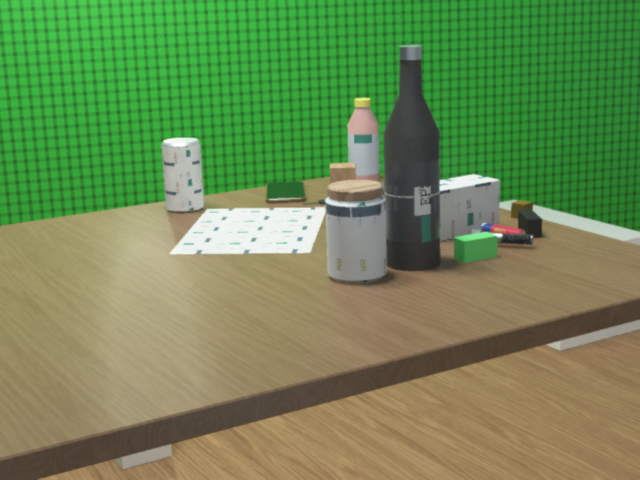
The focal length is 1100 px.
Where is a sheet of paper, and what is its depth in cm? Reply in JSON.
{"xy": [252, 231], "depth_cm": 175.2}
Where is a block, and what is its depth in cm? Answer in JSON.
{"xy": [530, 222], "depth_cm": 164.5}
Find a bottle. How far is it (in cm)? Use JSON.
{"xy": [364, 141], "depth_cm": 207.4}
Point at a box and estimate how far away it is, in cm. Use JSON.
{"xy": [467, 205], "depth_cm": 166.4}
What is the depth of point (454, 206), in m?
1.65
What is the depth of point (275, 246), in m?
1.66
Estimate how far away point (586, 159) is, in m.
4.53
